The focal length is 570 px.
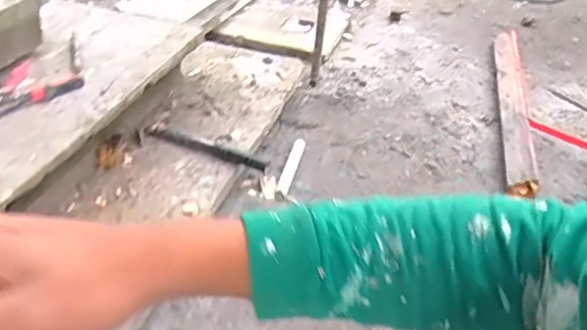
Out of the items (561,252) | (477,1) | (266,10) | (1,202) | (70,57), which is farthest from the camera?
(477,1)

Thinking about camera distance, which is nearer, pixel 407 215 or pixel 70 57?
pixel 407 215

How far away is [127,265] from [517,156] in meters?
1.293

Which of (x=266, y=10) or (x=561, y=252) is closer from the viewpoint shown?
(x=561, y=252)

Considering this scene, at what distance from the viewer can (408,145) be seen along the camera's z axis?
1512 millimetres

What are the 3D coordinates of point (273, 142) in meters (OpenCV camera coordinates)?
(-0.052, -0.058, 1.474)

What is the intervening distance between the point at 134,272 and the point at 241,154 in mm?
940

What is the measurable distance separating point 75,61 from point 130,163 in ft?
0.843

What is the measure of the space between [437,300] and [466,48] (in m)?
1.923

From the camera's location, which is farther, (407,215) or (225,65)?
(225,65)

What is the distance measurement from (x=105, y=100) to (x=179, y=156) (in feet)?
0.653

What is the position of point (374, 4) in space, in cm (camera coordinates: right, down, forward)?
(33.9, -66.9, 239.0)

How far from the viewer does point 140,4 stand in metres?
2.058

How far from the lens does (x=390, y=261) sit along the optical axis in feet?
1.098

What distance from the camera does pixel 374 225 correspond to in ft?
1.119

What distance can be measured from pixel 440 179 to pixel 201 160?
592 mm

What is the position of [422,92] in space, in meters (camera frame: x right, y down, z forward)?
(0.405, -0.229, 1.802)

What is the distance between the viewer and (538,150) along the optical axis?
5.077ft

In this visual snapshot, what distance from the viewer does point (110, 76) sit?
3.969 ft

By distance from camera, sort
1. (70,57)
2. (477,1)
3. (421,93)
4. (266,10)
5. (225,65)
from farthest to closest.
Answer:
(477,1), (266,10), (421,93), (225,65), (70,57)

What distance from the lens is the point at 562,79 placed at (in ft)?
6.434

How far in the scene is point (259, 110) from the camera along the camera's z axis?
1.442 meters

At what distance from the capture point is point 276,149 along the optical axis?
4.711 feet
